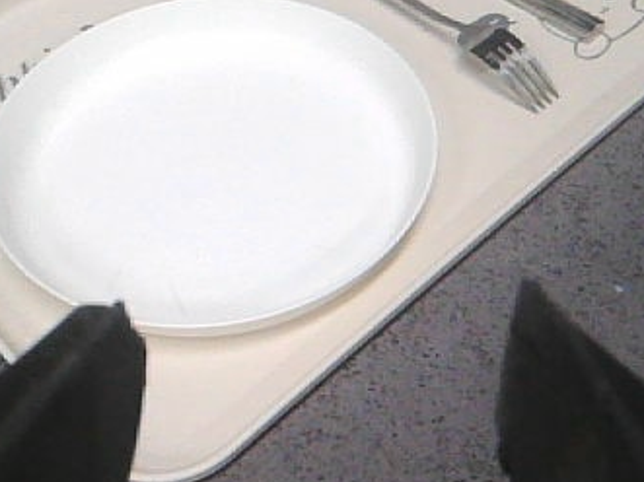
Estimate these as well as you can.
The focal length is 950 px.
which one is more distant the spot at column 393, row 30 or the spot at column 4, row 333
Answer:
spot at column 393, row 30
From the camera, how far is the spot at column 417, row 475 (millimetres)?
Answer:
321
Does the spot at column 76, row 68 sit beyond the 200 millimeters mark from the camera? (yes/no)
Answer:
Yes
